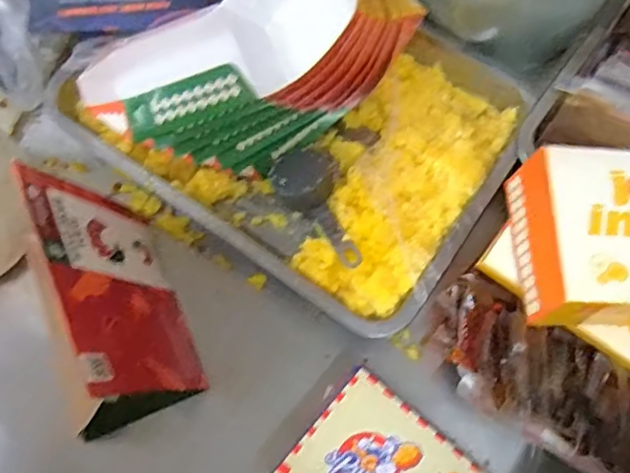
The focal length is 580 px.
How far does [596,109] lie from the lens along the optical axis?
1.784 ft

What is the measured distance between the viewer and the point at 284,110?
51.7 cm

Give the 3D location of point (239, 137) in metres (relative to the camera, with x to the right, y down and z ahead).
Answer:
(-0.067, -0.088, 0.531)

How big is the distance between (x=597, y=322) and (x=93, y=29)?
0.499 meters

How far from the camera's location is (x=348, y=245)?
508 millimetres

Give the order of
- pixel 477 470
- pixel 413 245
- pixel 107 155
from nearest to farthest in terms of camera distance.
1. pixel 477 470
2. pixel 413 245
3. pixel 107 155

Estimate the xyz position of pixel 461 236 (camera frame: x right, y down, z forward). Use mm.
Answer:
(130, 1, 505)

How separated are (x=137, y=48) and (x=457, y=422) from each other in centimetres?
42.6

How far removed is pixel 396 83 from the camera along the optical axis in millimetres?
579

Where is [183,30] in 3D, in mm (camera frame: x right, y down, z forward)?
(-114, -179, 518)

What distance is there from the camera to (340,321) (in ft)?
1.613

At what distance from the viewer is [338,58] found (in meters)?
0.470

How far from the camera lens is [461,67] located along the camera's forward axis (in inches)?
23.48

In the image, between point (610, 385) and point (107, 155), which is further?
point (107, 155)

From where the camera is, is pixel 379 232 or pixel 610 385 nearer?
pixel 610 385

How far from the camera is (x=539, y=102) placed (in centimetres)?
54.4

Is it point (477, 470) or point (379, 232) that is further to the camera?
point (379, 232)

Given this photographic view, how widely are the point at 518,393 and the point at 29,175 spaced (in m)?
0.423

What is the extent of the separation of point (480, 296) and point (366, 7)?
0.800 ft

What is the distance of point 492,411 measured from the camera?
0.436 meters

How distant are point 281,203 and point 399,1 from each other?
0.677ft

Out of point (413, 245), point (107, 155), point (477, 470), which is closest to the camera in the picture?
point (477, 470)

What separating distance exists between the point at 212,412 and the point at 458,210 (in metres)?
0.297
